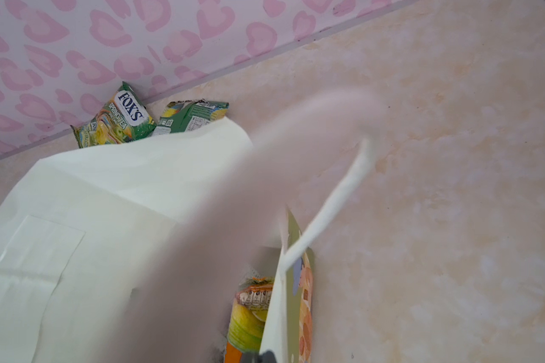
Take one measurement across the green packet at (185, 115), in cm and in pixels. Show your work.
Real size ≈ 12.0 cm
Endpoints: (159, 119), (227, 109)
Size in pixels = √((227 − 159)² + (119 − 109)²) = 69 px
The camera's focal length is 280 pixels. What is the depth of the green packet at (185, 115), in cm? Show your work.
Distance = focal length × real size / size in pixels = 280 × 12.0 / 69 = 48.7 cm
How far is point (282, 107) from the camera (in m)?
0.45
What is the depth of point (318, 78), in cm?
44.6
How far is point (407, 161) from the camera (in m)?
0.35
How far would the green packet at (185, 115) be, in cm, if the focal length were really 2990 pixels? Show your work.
Distance = focal length × real size / size in pixels = 2990 × 12.0 / 69 = 520.0 cm
